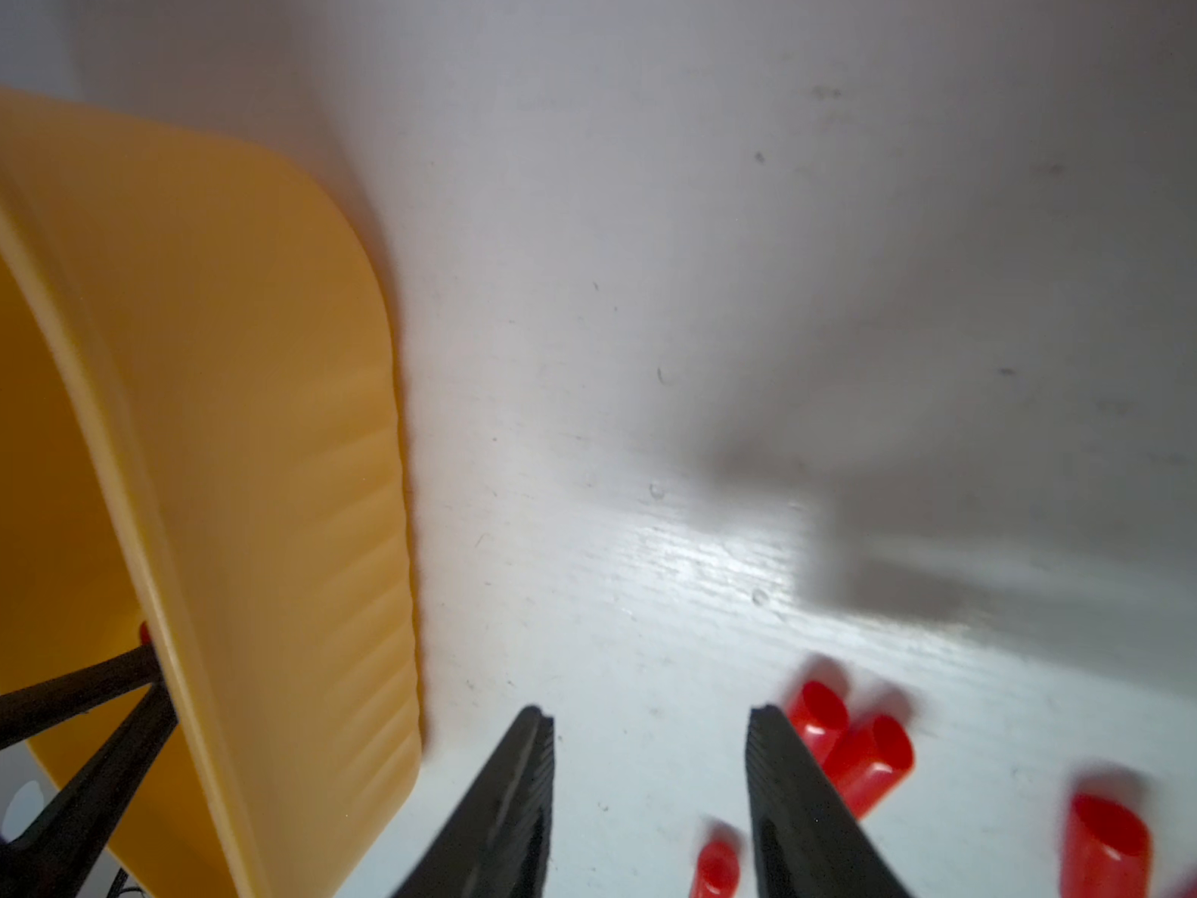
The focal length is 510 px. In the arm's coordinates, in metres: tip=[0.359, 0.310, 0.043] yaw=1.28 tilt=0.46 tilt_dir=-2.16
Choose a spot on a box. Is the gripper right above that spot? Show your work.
Box: pixel (230, 384)
Going straight down, the gripper lands at: (704, 623)
Gap right in the image ≈ -0.074 m
Gap up in the image ≈ 0.057 m
Image right, in the arm's axes = (cos(yaw), sin(yaw)) = (cos(1.28), sin(1.28)) = (0.287, 0.958)
Image up, in the arm's axes = (-sin(yaw), cos(yaw)) = (-0.958, 0.287)
Move = gap right × image right + gap up × image up = -0.074 × (0.287, 0.958) + 0.057 × (-0.958, 0.287) = (-0.076, -0.055) m
Target = tip + move = (0.359, 0.310) + (-0.076, -0.055) = (0.283, 0.255) m
Length of the move = √((-0.076)² + (-0.055)²) = 0.094 m
Lined up (within 0.02 m)? 0.094 ≥ 0.02, so no
